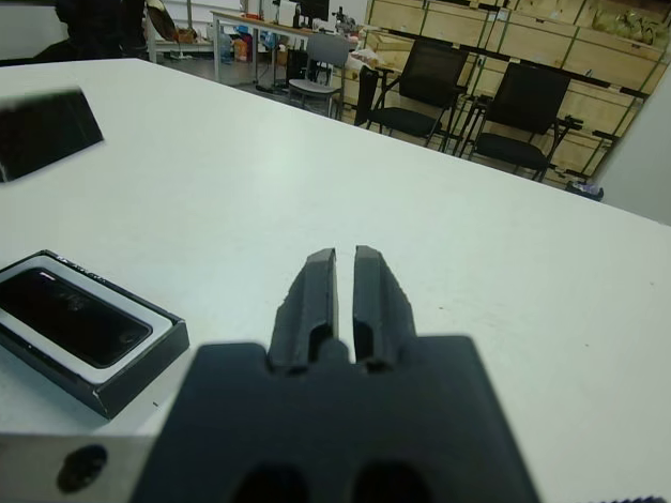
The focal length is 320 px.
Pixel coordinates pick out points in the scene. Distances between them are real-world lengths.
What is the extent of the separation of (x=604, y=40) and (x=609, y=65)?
0.165 meters

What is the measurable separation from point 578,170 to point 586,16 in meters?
1.020

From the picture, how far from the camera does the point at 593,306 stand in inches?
10.78

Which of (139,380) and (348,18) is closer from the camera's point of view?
(139,380)

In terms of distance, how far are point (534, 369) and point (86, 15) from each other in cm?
257.7

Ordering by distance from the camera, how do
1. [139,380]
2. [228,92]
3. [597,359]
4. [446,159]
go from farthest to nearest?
[228,92] > [446,159] > [597,359] > [139,380]

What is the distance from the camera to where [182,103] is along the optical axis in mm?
558

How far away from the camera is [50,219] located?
0.825 ft

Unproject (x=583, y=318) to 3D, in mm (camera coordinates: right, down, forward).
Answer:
(209, 56, 258)

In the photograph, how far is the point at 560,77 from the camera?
6.754 ft

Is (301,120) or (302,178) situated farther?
(301,120)

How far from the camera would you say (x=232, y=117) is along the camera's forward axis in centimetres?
54.2

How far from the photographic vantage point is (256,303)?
0.215m

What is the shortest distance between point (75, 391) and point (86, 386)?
0.014m

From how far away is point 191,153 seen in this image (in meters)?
0.396

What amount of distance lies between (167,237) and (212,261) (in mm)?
48

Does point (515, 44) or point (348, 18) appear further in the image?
point (348, 18)

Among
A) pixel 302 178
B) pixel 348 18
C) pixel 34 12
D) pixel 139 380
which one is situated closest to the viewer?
pixel 139 380

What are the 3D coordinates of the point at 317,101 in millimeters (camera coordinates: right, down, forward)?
(-154, -1281, 2781)

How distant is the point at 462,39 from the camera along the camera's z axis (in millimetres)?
2557

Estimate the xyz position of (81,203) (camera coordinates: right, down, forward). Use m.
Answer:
(-0.215, -0.040, 0.275)

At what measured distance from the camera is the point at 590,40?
2.055 m

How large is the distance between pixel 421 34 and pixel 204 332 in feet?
10.644
